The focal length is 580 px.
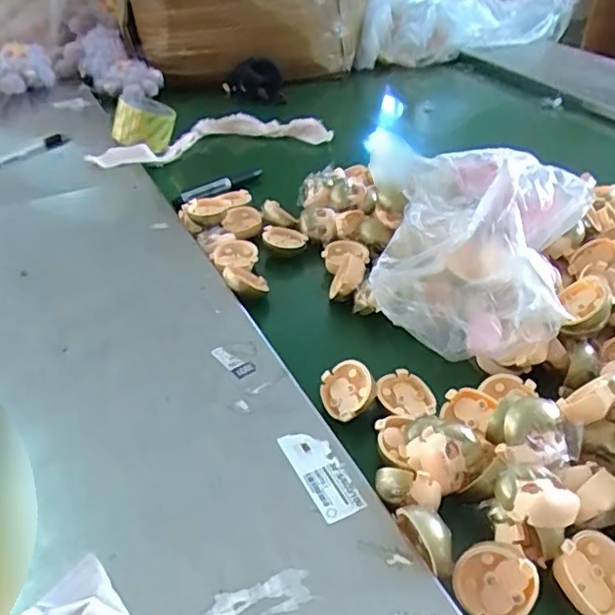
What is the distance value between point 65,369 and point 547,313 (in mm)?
410

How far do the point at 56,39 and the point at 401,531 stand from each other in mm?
1069

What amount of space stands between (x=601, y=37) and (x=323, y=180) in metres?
2.23

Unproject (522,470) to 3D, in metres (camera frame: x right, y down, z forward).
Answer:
(0.140, 0.106, 0.382)

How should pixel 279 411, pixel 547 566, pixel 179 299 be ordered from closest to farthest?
pixel 547 566
pixel 279 411
pixel 179 299

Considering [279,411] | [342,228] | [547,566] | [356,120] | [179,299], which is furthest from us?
[356,120]

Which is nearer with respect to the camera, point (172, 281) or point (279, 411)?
point (279, 411)

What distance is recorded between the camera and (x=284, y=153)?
90.3 cm

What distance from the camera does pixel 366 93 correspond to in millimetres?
1256

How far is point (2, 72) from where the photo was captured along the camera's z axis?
40.71 inches

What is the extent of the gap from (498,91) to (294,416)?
0.99 m

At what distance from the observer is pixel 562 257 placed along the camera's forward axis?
56.7cm

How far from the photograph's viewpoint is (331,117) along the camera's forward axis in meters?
1.21

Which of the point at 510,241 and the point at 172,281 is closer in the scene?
the point at 510,241

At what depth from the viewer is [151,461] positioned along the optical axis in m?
0.42

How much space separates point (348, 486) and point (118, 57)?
104.4 centimetres

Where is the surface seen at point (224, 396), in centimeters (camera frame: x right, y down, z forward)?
(-6.7, 7.2, 47.0)

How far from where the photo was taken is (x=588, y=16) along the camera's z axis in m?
2.32

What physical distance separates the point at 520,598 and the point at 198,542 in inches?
7.89

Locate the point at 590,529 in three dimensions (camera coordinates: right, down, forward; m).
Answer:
(0.186, 0.146, 0.385)

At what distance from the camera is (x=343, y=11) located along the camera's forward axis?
114.0 cm

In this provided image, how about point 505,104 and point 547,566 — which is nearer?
point 547,566

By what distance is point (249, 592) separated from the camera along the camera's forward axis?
1.135 ft
